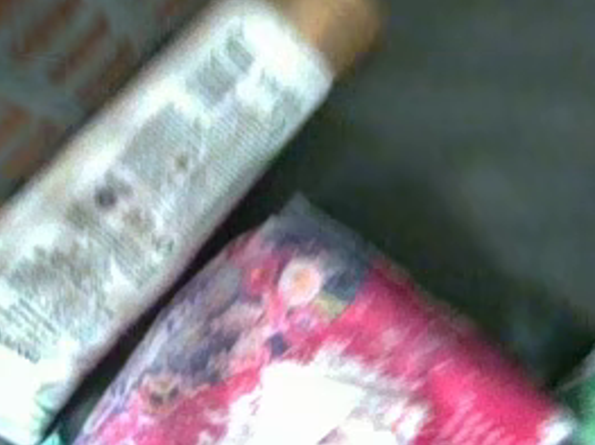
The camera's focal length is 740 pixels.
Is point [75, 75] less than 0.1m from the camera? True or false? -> False.
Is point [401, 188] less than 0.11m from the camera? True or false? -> False.
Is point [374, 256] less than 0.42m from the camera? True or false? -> True.
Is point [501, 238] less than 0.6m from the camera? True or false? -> True.
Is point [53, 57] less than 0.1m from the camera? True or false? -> False.
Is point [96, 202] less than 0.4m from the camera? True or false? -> True.
